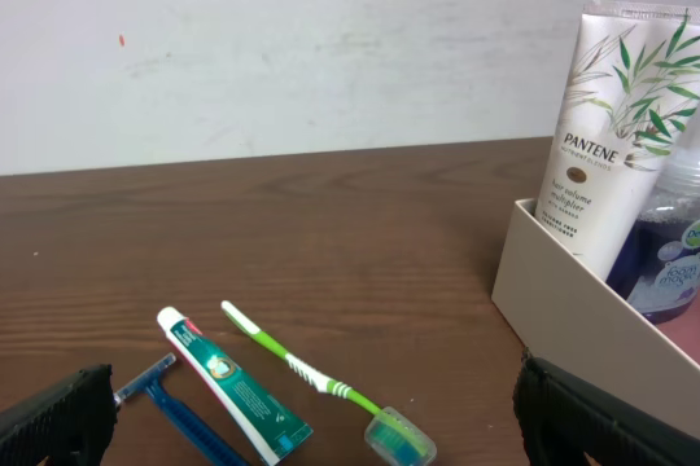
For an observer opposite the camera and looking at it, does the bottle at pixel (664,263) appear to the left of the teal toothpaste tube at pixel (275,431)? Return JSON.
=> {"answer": "yes"}
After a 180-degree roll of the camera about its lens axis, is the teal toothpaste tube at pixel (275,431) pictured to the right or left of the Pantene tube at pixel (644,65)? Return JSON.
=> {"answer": "right"}
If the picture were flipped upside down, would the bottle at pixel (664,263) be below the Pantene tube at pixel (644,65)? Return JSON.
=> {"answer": "no"}
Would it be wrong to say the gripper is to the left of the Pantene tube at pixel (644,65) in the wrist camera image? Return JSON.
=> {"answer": "no"}
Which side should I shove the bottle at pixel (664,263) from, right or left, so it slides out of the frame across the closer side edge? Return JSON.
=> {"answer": "left"}
